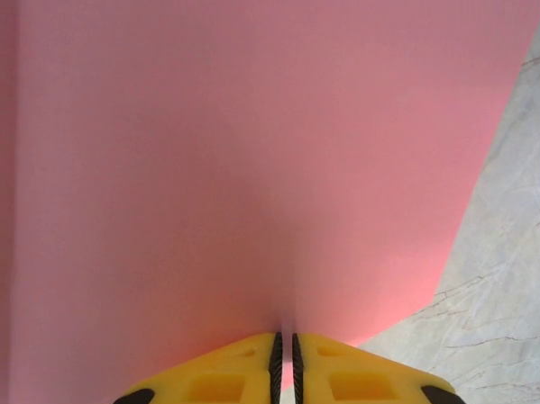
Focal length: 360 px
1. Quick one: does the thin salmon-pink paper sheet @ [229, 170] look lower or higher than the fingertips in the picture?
higher
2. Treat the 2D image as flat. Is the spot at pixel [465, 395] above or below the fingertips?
below
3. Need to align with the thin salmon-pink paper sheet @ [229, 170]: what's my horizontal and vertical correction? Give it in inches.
left 0.5 and up 2.0
